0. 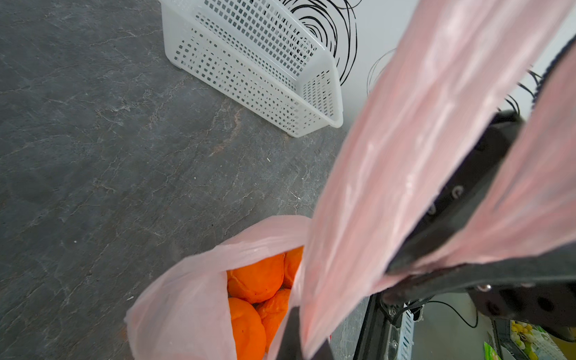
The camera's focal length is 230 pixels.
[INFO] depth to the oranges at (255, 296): 262 millimeters.
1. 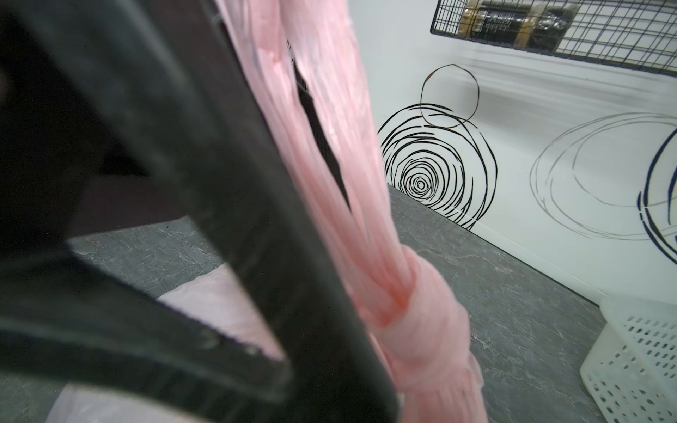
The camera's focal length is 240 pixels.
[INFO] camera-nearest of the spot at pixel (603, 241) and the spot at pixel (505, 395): The spot at pixel (505, 395).
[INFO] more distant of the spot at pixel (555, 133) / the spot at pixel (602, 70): The spot at pixel (555, 133).
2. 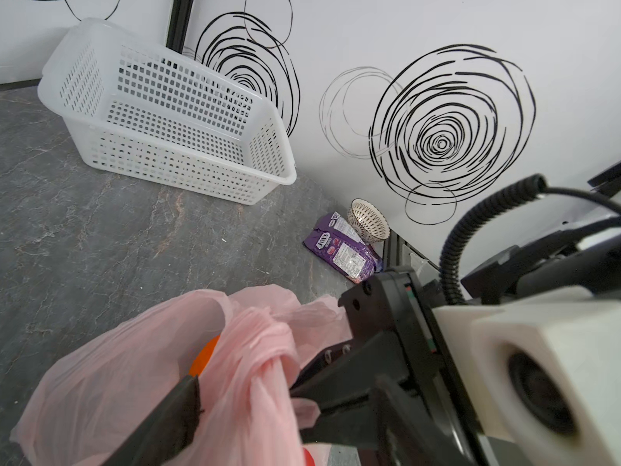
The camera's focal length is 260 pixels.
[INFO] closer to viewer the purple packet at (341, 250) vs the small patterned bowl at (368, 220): The purple packet.
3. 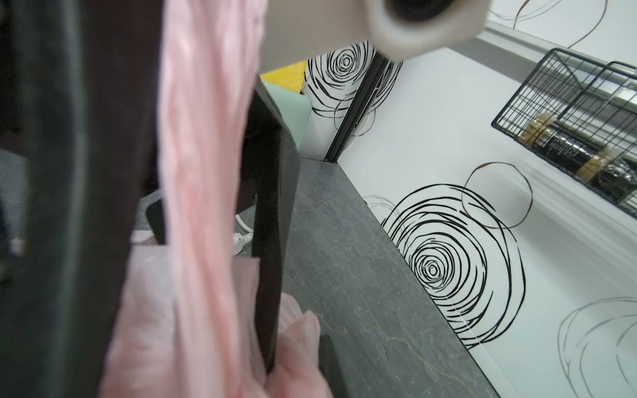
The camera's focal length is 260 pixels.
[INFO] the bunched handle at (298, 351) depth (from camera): 83 millimeters.
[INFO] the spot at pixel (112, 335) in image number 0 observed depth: 222 millimeters.
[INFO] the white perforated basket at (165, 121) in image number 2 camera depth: 502 millimeters.
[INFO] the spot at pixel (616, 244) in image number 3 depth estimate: 368 millimeters.
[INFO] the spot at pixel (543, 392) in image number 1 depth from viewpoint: 293 millimeters.
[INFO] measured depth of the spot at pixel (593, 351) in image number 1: 293 millimeters.
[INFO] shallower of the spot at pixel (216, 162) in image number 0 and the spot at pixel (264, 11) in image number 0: The spot at pixel (216, 162) in image number 0.
